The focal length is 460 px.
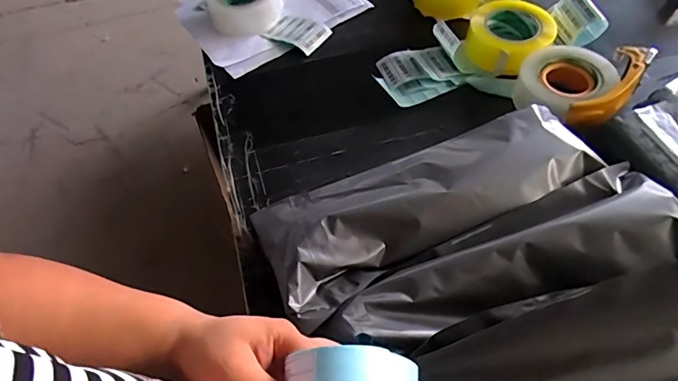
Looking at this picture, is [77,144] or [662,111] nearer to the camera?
[662,111]

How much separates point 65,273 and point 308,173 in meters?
0.32

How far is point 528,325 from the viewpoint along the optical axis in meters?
0.41

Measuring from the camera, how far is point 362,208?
51.7 centimetres

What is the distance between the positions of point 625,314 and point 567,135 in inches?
9.51

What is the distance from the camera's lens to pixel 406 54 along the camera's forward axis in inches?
28.27

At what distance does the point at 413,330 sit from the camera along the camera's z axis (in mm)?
438

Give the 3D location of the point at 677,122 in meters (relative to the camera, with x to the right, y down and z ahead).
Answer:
(0.424, -0.086, 0.600)

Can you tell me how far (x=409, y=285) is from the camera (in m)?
0.46

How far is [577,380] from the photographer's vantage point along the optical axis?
41.1 centimetres

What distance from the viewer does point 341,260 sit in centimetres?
48.9

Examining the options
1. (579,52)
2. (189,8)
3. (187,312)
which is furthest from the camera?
(189,8)

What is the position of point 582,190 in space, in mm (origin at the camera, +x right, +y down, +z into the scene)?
(278, 0, 541)

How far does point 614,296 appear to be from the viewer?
0.41m

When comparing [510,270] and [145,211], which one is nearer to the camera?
[510,270]

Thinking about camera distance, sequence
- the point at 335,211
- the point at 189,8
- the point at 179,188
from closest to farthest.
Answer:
the point at 335,211, the point at 189,8, the point at 179,188

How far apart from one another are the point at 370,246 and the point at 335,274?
5.0 centimetres

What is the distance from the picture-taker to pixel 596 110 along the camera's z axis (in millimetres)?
613

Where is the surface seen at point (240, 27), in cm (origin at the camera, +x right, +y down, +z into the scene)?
(-17.1, -28.3, 77.6)

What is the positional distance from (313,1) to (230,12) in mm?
155

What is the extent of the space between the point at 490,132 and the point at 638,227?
191 millimetres

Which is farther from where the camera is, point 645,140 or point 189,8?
point 189,8

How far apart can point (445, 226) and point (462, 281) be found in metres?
0.07
